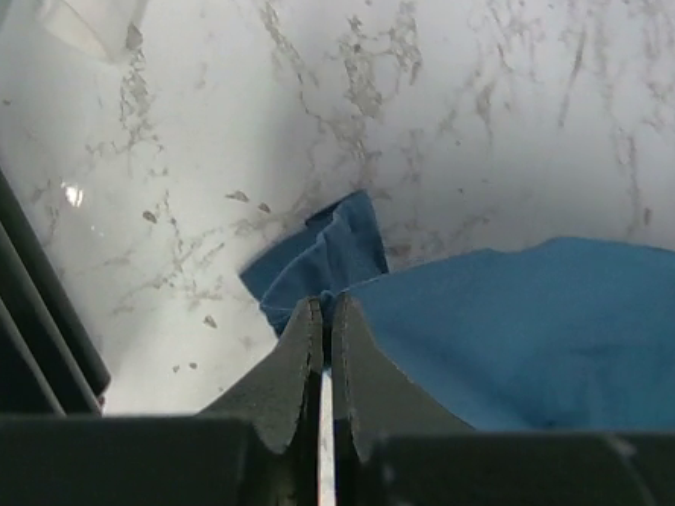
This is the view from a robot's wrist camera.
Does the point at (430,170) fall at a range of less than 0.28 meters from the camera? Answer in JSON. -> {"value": false}
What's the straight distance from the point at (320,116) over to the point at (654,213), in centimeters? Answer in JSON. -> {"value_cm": 31.6}
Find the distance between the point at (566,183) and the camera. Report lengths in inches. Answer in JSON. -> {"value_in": 19.5}
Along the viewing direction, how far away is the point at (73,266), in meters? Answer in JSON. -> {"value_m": 0.397}
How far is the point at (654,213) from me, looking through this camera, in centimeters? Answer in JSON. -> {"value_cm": 52.6}
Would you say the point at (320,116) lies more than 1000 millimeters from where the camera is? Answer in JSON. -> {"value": false}
